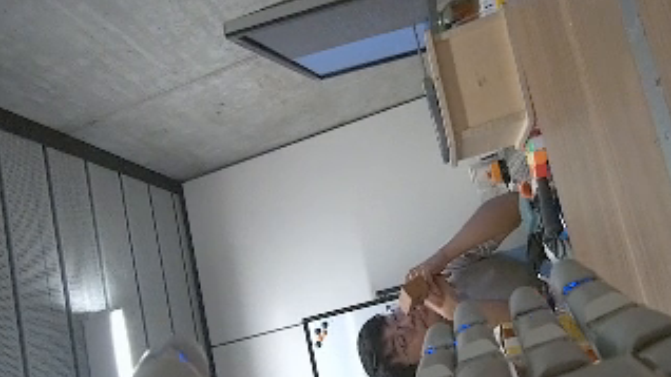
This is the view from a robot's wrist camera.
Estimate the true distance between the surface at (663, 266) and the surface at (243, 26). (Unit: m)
0.77 m
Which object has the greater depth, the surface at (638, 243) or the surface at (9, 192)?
The surface at (9, 192)
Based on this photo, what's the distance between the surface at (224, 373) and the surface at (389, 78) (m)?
1.62 m
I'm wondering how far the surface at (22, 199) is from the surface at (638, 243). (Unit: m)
1.98 m
